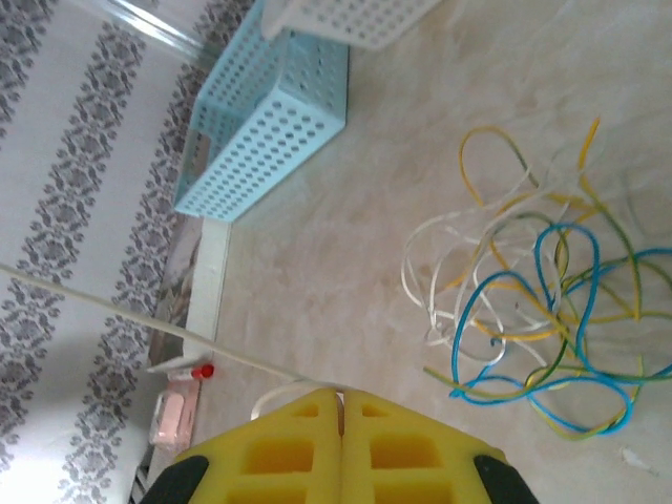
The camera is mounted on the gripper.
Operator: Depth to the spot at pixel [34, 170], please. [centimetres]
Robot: The spot at pixel [34, 170] sits about 61.3 cm away.
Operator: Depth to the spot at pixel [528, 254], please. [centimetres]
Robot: The spot at pixel [528, 254] sits about 21.1 cm away.
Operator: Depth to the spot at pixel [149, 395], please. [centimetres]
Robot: The spot at pixel [149, 395] sits about 67.4 cm away.
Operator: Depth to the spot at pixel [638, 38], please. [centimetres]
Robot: The spot at pixel [638, 38] sits about 19.5 cm away.
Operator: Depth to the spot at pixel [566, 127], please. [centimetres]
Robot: The spot at pixel [566, 127] sits about 21.3 cm away.
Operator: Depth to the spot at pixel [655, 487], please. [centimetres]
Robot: The spot at pixel [655, 487] sits about 14.7 cm away.
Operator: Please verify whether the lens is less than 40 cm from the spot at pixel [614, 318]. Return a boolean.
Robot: true
